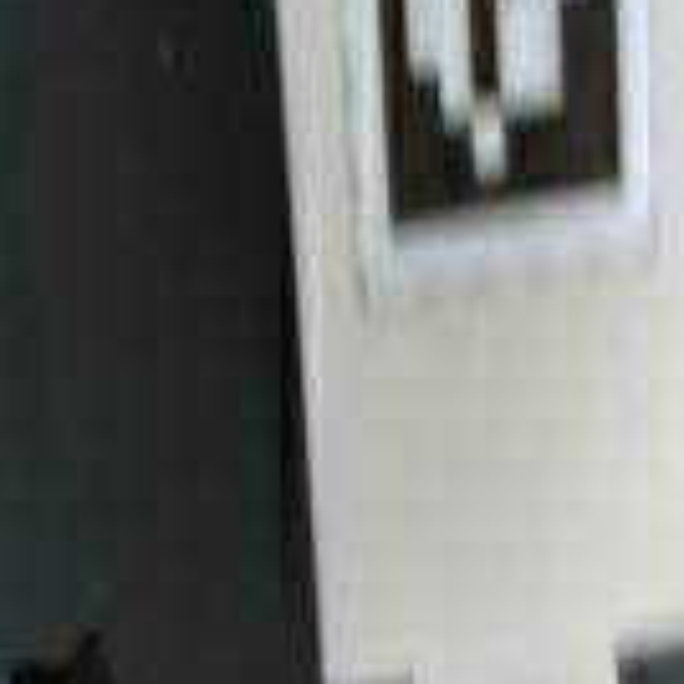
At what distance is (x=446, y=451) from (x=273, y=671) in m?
0.049

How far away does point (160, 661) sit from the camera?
0.363ft

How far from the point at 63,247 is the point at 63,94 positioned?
0.011 meters

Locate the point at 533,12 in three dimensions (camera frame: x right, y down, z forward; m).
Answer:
(0.016, -0.015, 0.064)

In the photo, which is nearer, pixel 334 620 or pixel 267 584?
pixel 334 620

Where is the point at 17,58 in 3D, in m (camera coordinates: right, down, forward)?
(-0.039, -0.019, 0.101)

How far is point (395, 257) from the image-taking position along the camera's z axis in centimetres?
6.8

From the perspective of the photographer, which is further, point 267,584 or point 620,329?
point 267,584

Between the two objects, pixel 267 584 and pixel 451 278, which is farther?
pixel 267 584

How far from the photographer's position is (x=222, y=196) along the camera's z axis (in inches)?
4.03

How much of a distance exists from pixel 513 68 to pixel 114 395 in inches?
2.43

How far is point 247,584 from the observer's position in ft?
0.356

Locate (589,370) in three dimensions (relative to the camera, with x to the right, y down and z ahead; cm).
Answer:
(2.1, 0.1, 6.7)

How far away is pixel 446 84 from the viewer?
0.216 ft

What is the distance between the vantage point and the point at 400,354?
2.70 inches

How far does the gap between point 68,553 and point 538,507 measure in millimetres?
66

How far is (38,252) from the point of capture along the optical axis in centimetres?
10.4

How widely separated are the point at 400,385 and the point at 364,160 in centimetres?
1.1

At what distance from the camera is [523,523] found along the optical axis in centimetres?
6.9

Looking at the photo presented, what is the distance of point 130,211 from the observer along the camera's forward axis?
0.338 ft
